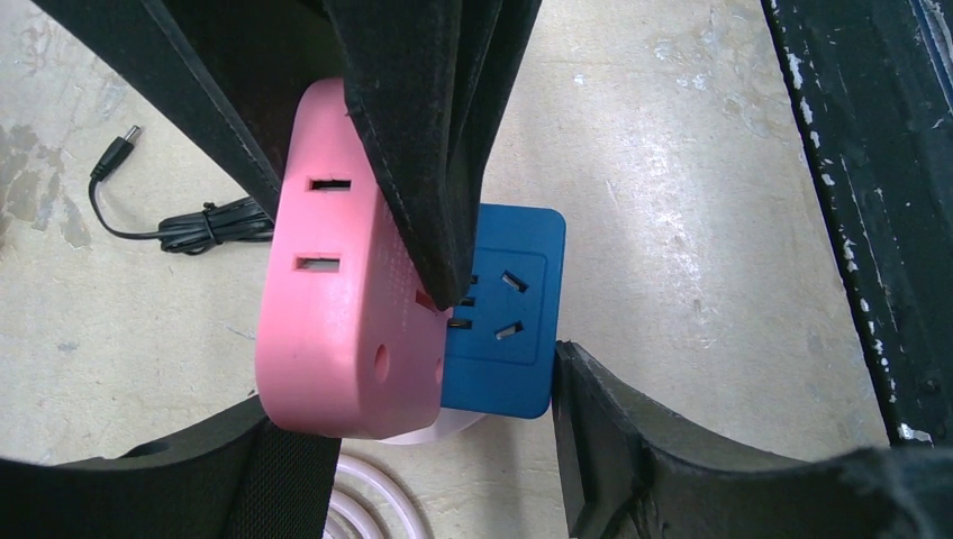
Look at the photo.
> Consider two claims. First: the pink plug is farther from the lens than the blue socket block seen at [501, 331]. Second: the blue socket block seen at [501, 331] is farther from the lens than the pink plug. Which one is correct, the second claim or the first claim?
The second claim.
> Suppose a straight sweep across the picture passes the blue socket block seen at [501, 331] and then the pink plug. Does it end on the right or left side?
Left.
> Suppose the pink plug leans over sideways onto the blue socket block seen at [501, 331]. Which side of the pink plug should be propped, right or left, camera's view?
Right.
